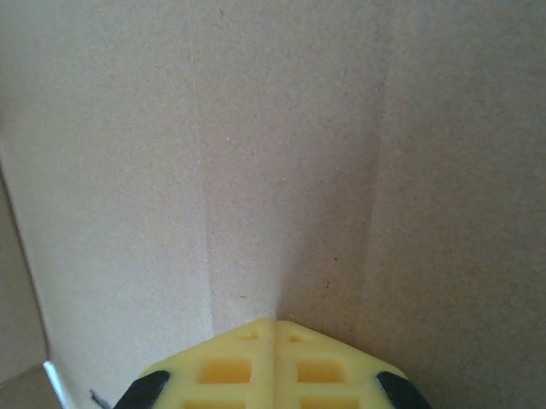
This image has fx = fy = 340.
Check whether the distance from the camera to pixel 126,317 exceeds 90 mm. Yes
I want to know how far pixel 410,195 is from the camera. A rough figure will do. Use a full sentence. Looking through the camera, pixel 410,195 is about 64 mm away.
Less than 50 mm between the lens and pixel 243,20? No
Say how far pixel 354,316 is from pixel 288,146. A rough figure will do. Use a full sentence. The Euclidean distance from pixel 354,316 to pixel 288,146 measures 43 mm.
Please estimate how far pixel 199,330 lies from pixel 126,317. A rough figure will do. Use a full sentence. Going straight from pixel 199,330 to pixel 126,317 covers 60 mm.
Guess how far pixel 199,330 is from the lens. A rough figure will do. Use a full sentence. The estimated depth of pixel 199,330 from the camera is 126 mm.
